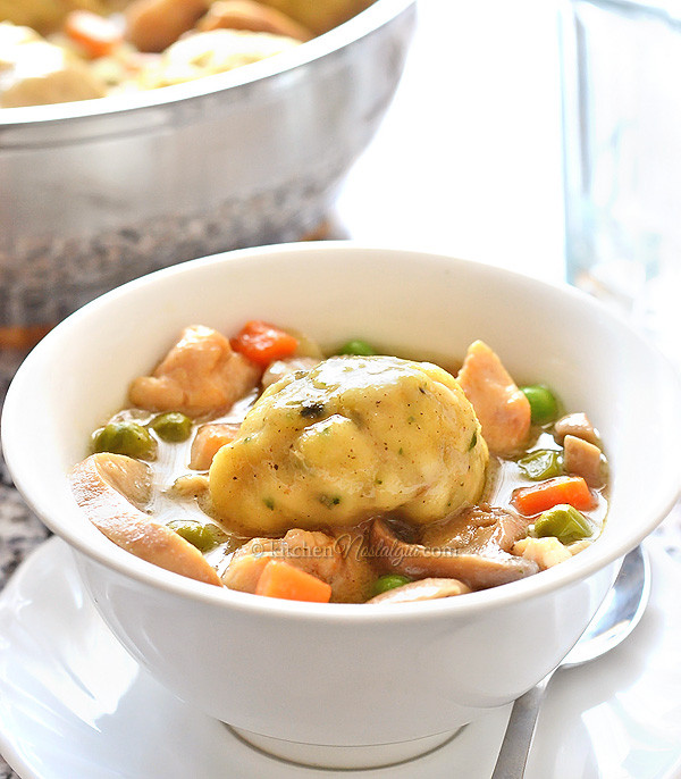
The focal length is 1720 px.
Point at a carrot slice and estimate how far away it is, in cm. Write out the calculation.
Position in the image: (554, 495)
Opposite edges: (511, 501), (590, 491)
Span in pixels = √((590 − 511)² + (501 − 491)²) = 80 px
Physical span ≈ 1.7 cm
Distance = focal length × physical span ÷ span in pixels = 1720 × 1.7 ÷ 80 = 36.5 cm
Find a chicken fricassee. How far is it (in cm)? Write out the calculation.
Position in the image: (343, 471)
Opposite edges: (75, 467), (606, 485)
Span in pixels = √((606 − 75)² + (485 − 467)²) = 531 px
Physical span ≈ 11.0 cm
Distance = focal length × physical span ÷ span in pixels = 1720 × 11.0 ÷ 531 = 35.6 cm
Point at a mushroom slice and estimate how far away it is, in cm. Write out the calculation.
Position in the image: (445, 561)
Opposite edges: (371, 547), (536, 572)
Span in pixels = √((536 − 371)² + (572 − 547)²) = 167 px
Physical span ≈ 3.3 cm
Distance = focal length × physical span ÷ span in pixels = 1720 × 3.3 ÷ 167 = 34.0 cm
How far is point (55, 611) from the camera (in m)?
0.393
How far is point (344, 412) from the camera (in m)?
0.347
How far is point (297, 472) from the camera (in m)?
0.345
